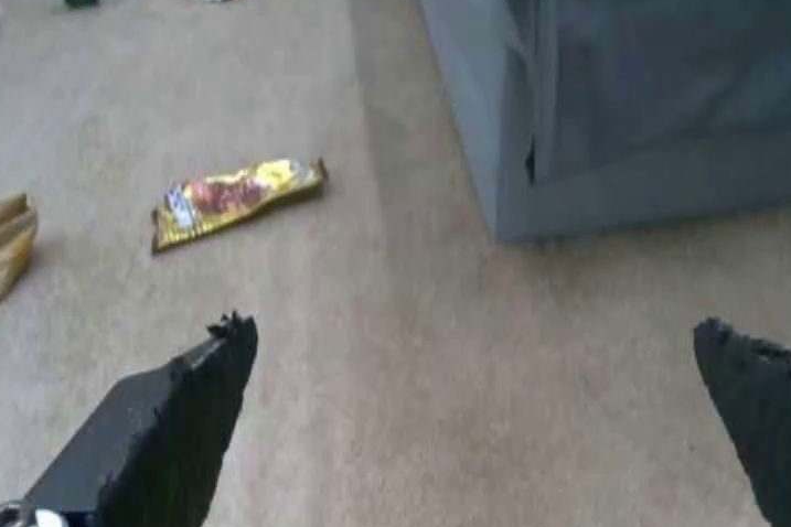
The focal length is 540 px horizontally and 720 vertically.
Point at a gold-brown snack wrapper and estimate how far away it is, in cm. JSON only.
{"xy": [202, 206], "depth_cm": 61.8}
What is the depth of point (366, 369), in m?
0.500
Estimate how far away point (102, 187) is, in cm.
66.5
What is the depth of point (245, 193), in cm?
63.0
